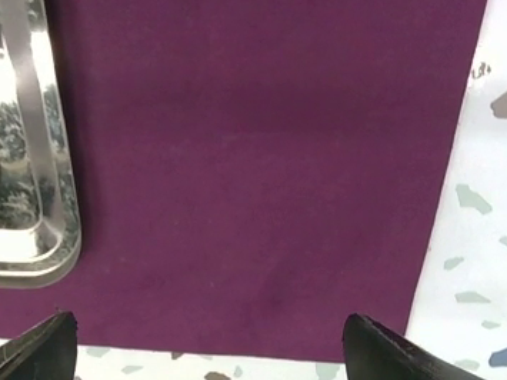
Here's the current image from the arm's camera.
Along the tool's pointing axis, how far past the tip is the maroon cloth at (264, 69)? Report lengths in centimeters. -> 9.8cm
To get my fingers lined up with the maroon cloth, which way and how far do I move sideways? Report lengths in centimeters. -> 1.9cm to the right
